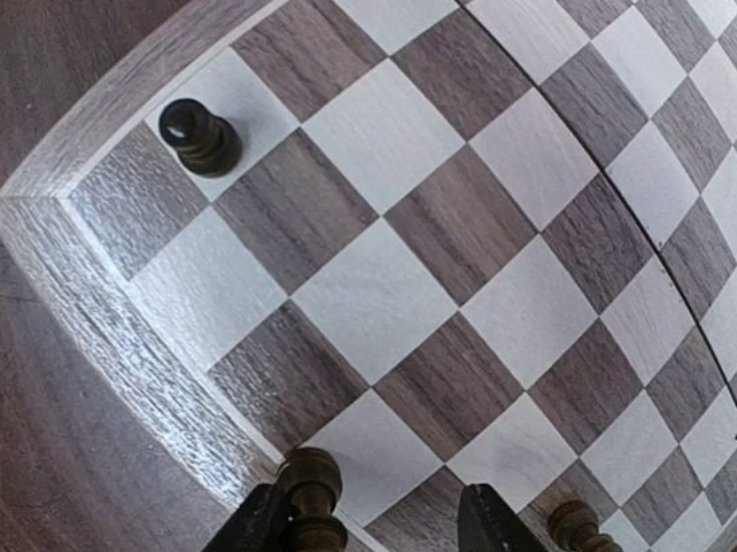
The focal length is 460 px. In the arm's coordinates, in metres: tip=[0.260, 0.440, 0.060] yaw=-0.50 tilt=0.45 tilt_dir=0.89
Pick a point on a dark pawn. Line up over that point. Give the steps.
Dark pawn: pixel (205, 141)
Going straight down, the gripper lands at: (366, 472)
Gap right in the picture ≈ -0.034 m
Gap up in the picture ≈ 0.082 m
Picture right, in the arm's axes = (cos(yaw), sin(yaw)) = (cos(-0.50), sin(-0.50)) = (0.878, -0.479)
Picture up, in the arm's axes = (-sin(yaw), cos(yaw)) = (0.479, 0.878)
Move = gap right * picture right + gap up * picture up = -0.034 * (0.878, -0.479) + 0.082 * (0.479, 0.878) = (0.009, 0.088) m
New position = tip + move = (0.260, 0.440) + (0.009, 0.088) = (0.269, 0.528) m
Distance to move = sqrt(0.009^2 + 0.088^2) = 0.088 m
Lined up already (within 0.02 m)? 0.088 >= 0.02, so no
